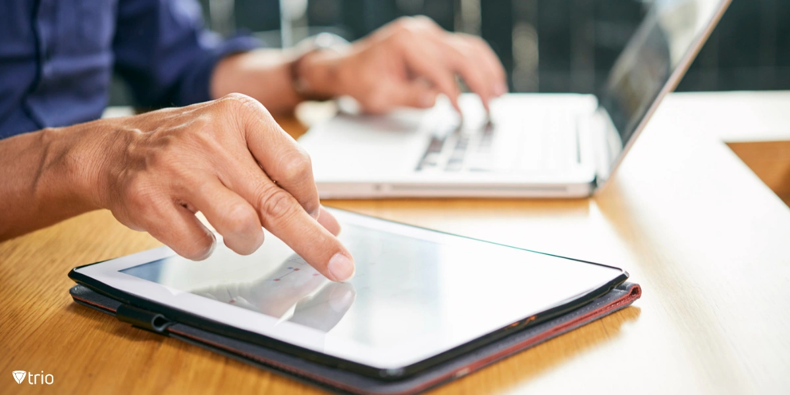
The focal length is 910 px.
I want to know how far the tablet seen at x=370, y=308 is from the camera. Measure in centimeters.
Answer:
41.1 cm
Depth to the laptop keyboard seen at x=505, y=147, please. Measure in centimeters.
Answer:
66.6 cm
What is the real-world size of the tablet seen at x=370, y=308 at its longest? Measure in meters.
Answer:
0.253 m
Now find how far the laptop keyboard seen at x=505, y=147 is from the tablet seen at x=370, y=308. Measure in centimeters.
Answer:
28.4 cm
